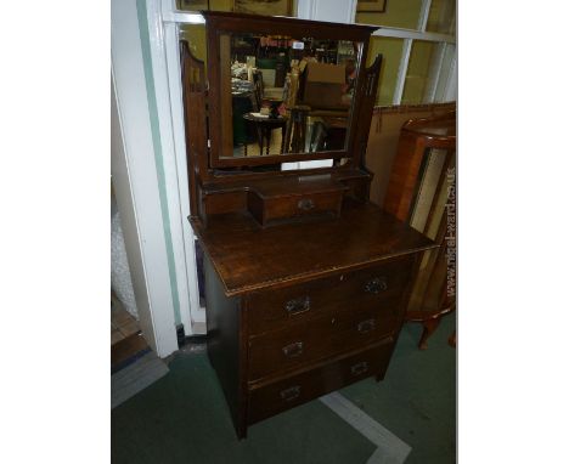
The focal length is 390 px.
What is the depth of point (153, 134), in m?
1.667
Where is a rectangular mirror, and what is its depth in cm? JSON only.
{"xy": [281, 89], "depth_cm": 159.7}
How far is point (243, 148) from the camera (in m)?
1.612
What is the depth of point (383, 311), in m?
1.743
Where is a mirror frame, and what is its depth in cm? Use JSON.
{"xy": [276, 28], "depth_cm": 146.6}
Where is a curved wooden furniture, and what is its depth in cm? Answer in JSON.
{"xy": [428, 211], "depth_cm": 207.3}
